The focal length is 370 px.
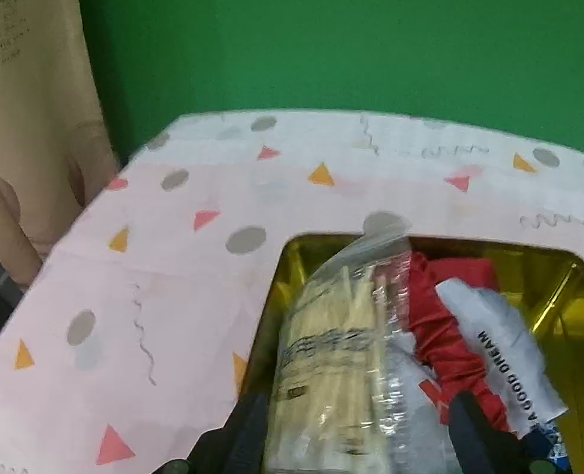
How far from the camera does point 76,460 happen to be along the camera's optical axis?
172 mm

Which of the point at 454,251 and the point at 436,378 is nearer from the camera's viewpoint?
the point at 436,378

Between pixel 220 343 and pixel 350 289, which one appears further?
pixel 220 343

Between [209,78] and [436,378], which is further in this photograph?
[209,78]

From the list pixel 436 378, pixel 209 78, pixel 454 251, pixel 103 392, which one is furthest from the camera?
pixel 209 78

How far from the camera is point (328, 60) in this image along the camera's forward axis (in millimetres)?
388

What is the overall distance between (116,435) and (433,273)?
20.2 cm

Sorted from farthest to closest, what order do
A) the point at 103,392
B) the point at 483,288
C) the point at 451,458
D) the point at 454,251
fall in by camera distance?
1. the point at 103,392
2. the point at 454,251
3. the point at 483,288
4. the point at 451,458

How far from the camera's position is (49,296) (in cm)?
28.4

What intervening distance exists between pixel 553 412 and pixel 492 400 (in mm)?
32

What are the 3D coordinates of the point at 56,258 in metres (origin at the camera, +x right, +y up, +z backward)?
(-0.244, -0.010, -0.321)

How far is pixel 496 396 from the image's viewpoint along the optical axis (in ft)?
0.39

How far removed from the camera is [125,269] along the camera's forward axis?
285mm

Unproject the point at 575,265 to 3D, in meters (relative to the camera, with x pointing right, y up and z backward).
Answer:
(0.156, -0.009, -0.159)

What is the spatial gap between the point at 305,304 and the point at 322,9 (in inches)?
13.46

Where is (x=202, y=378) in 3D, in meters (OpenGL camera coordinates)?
(-0.055, -0.081, -0.201)

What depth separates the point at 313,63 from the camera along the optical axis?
397 mm

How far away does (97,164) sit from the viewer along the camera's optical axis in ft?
1.64

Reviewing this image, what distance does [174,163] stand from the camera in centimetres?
39.4

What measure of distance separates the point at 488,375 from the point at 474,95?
328 millimetres

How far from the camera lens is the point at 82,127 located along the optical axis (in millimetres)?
454

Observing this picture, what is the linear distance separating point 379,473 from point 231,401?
106 millimetres

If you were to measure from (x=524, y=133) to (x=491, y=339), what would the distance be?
316 mm
